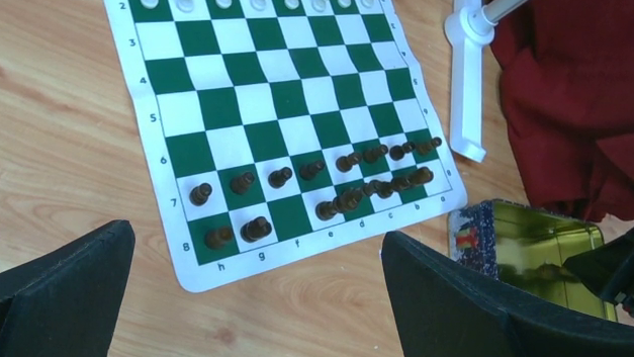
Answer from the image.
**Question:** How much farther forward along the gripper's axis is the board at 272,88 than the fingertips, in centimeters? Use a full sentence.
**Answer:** Along the tool axis, the board at 272,88 sits beyond the tool tip by 25.8 centimeters.

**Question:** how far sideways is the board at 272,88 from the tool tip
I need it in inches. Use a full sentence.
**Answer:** With respect to the gripper tips, the lateral displacement of the board at 272,88 is 0.4 inches to the right.

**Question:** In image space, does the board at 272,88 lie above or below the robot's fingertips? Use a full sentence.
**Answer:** In the frame, the board at 272,88 is above the robot's fingertips.

